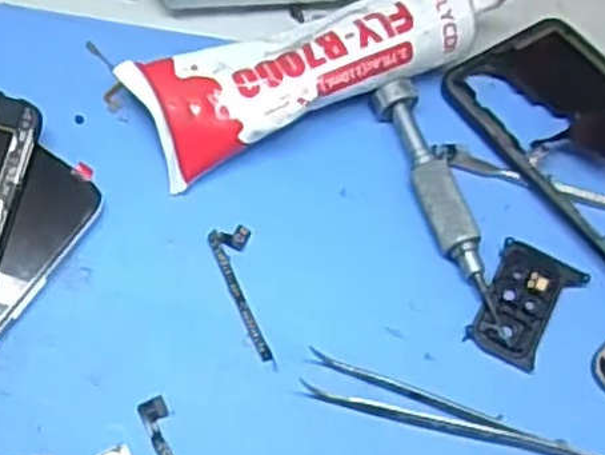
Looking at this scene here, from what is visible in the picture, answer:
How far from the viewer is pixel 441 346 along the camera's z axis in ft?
1.084

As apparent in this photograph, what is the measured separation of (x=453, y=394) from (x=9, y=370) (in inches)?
6.36

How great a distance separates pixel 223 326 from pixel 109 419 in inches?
2.11

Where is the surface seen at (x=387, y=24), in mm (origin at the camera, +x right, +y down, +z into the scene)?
(33, -79, 352)

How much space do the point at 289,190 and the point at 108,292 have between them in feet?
0.272

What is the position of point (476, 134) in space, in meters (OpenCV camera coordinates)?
(0.071, -0.038, 0.368)

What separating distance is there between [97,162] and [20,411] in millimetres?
103

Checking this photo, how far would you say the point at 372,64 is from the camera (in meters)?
0.350

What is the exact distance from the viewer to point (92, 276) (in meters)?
0.328

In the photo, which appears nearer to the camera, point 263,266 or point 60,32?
point 263,266

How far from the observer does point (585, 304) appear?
0.341 m

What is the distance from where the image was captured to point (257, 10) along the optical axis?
40.1 centimetres

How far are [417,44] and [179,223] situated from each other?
0.118 meters

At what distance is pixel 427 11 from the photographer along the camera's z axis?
35.7 cm

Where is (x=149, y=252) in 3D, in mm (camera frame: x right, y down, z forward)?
(-59, 10, 333)

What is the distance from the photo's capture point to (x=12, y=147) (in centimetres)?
32.6

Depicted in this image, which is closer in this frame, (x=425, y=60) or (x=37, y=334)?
(x=37, y=334)

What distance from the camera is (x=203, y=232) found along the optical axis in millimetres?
339

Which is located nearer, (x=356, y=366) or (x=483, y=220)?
(x=356, y=366)

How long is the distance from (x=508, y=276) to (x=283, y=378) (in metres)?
0.096

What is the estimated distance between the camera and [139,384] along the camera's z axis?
1.023ft
